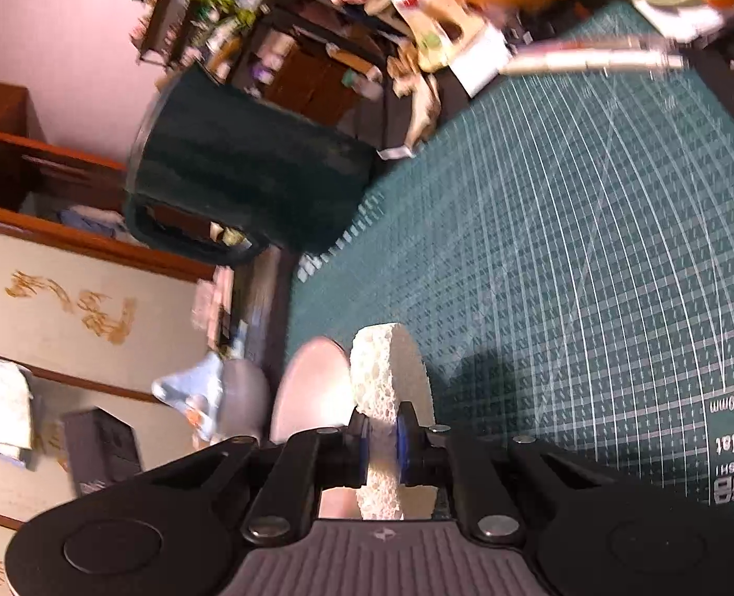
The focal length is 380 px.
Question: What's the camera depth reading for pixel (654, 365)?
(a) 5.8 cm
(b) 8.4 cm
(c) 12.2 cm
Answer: c

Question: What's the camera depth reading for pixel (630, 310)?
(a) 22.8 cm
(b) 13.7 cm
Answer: b

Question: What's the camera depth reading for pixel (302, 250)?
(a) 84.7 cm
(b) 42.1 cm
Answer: b

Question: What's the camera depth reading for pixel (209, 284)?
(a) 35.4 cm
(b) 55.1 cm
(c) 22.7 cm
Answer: b

